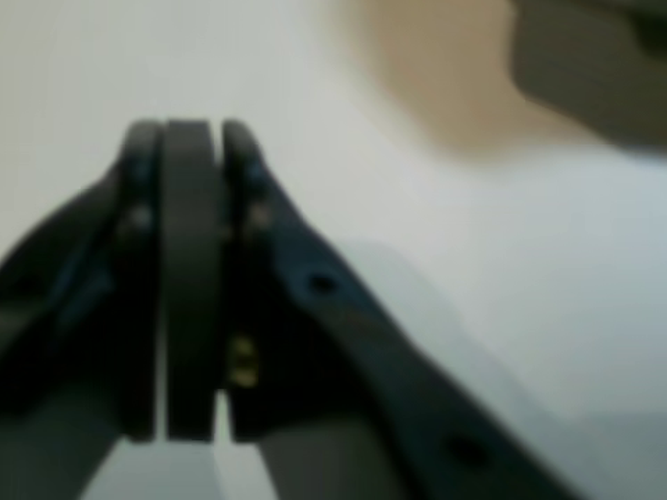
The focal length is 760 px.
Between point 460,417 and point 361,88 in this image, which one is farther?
point 361,88

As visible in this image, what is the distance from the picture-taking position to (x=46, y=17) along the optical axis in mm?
194

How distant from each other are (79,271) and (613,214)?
0.448ft

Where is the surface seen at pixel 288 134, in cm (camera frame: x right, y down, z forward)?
(-1.2, -2.9, 19.0)

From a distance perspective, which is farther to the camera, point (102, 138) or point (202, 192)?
point (102, 138)

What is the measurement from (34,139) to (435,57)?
0.345 feet

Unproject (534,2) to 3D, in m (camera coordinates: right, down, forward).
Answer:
(0.048, -0.061, 0.194)

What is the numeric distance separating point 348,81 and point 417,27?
0.022 metres

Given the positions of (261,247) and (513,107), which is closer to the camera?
(261,247)

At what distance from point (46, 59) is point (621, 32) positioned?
0.472 feet

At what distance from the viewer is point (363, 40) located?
0.194 m

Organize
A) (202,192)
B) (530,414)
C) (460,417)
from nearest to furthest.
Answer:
(460,417), (202,192), (530,414)

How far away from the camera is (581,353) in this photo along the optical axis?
182 millimetres

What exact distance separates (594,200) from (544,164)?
0.013 metres

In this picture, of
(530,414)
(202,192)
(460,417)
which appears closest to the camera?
(460,417)

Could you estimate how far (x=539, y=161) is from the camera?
18.9cm

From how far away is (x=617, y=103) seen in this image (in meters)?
0.190

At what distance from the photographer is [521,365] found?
7.12 inches

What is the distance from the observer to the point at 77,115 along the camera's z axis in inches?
7.48

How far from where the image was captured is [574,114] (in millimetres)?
190

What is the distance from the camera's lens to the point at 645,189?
188 mm

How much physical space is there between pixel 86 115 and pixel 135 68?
1.8 cm

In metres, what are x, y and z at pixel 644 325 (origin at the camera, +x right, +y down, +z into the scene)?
(0.066, 0.016, 0.183)
